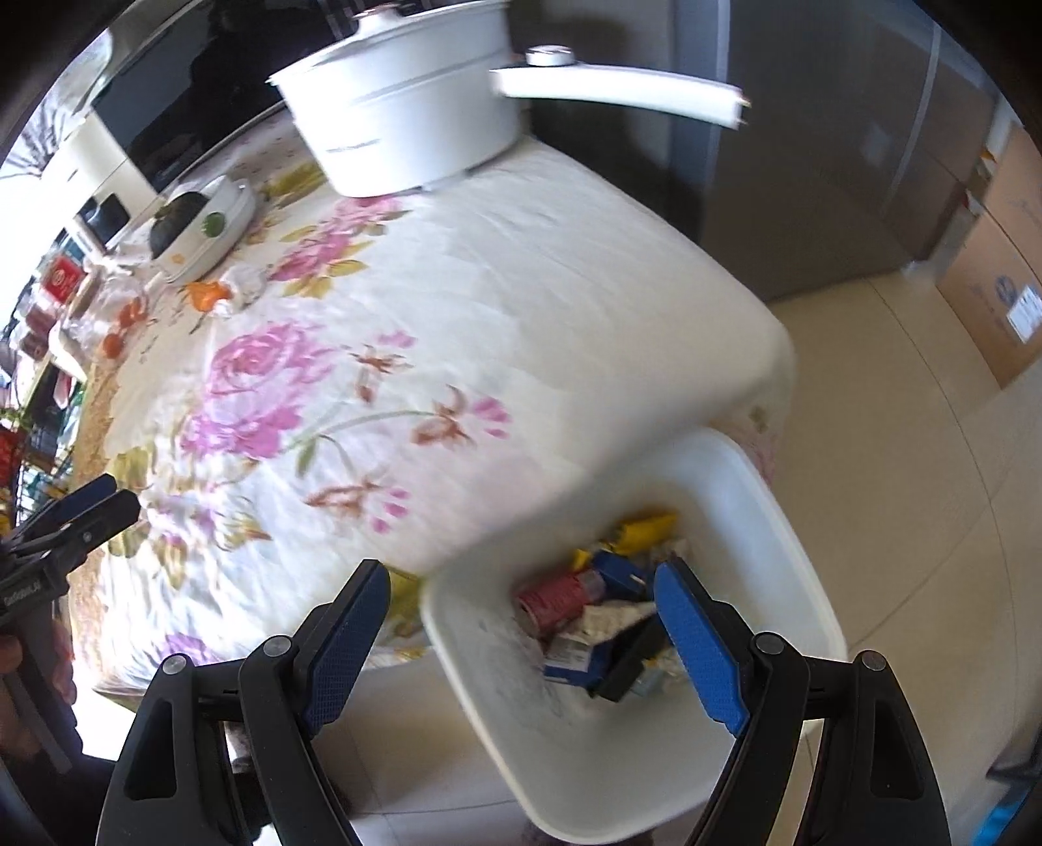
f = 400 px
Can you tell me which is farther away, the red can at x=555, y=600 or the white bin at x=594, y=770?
red can
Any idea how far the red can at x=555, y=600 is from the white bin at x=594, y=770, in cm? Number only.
16.9
